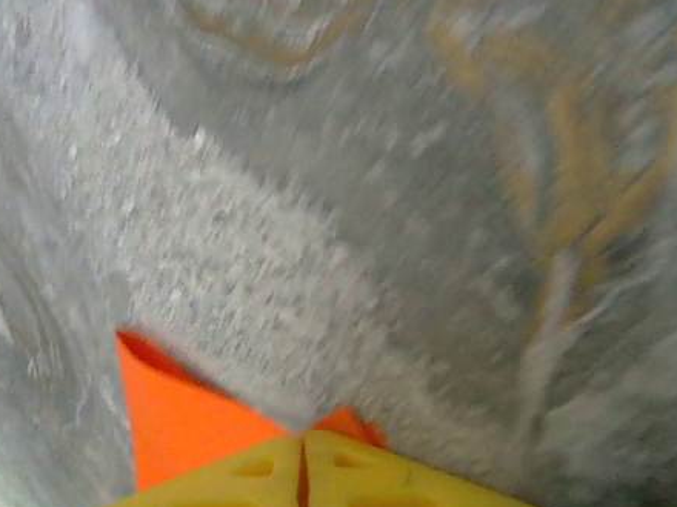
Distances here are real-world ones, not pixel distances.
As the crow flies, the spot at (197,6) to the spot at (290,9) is two centimetres.
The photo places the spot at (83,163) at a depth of twelve centimetres.
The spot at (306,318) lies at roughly nine centimetres from the camera.
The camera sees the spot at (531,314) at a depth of six centimetres.
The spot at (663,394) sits six centimetres from the camera.
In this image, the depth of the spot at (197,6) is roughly nine centimetres.
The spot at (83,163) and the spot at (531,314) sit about ten centimetres from each other.
